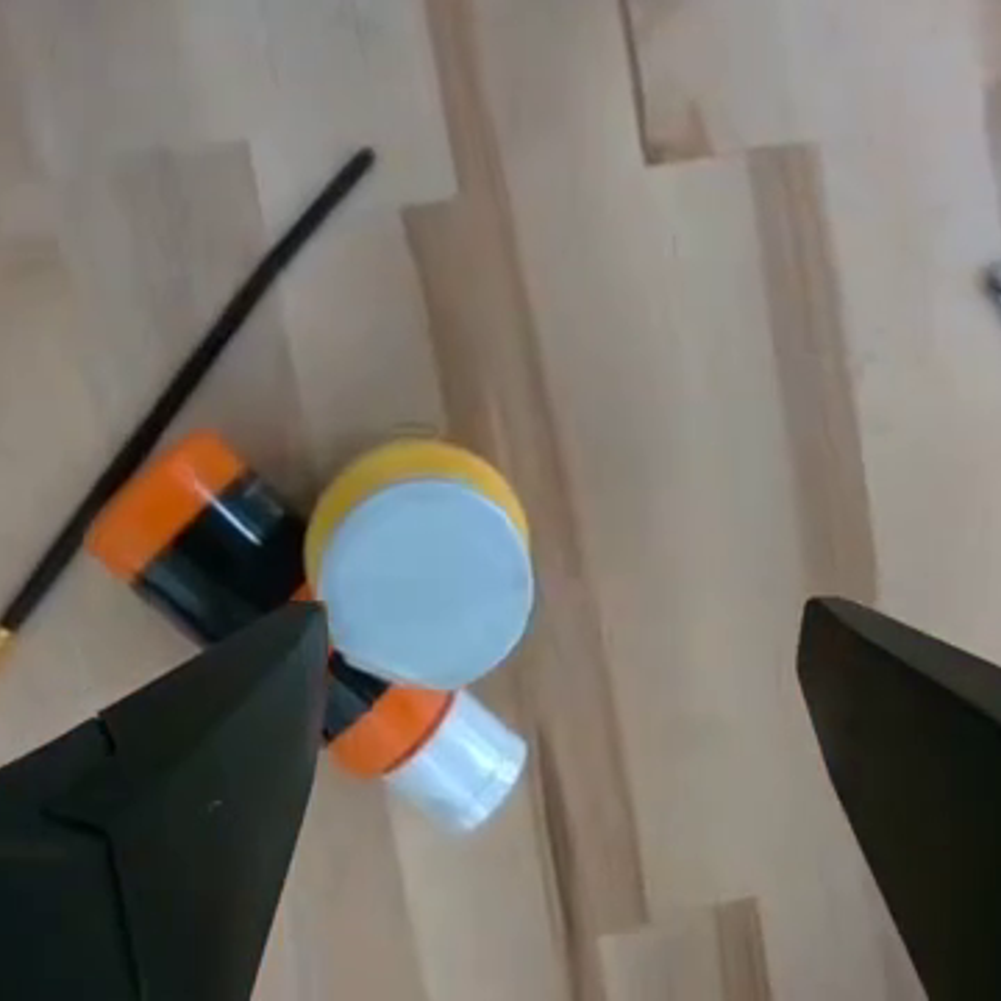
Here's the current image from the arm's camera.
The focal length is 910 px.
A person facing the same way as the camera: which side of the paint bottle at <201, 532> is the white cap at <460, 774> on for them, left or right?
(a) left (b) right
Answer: b
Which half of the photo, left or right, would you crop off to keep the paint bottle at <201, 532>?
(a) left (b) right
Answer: b
